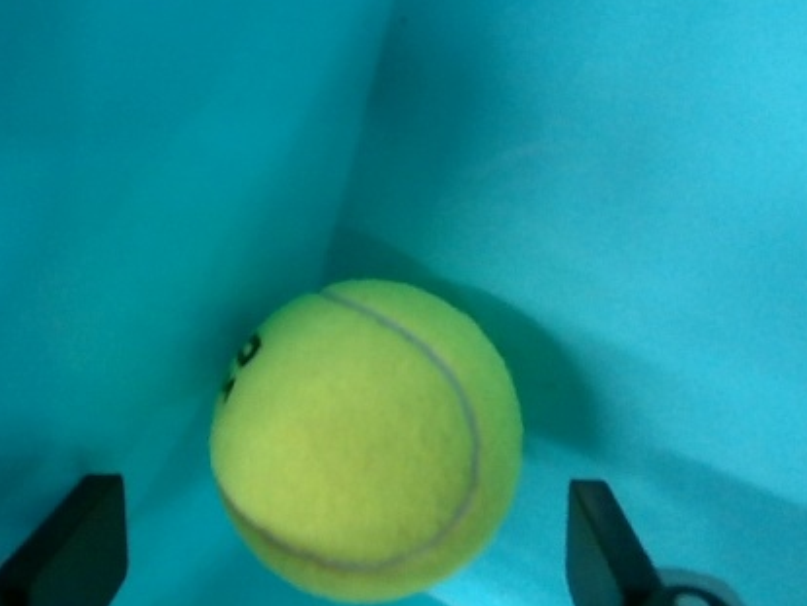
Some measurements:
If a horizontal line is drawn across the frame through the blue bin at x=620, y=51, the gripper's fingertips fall below it.
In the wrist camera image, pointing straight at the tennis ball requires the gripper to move up.
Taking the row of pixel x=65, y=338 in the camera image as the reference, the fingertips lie below it.
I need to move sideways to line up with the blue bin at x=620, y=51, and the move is 5 cm right.
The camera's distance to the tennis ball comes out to 15 cm.
